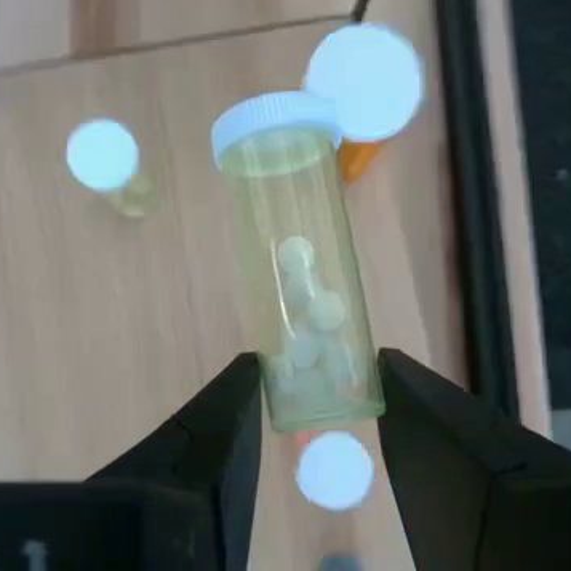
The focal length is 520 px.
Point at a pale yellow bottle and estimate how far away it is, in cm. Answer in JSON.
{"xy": [275, 131], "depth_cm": 10.1}
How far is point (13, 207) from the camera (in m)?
0.257
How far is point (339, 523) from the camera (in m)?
0.241
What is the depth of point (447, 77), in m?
0.316
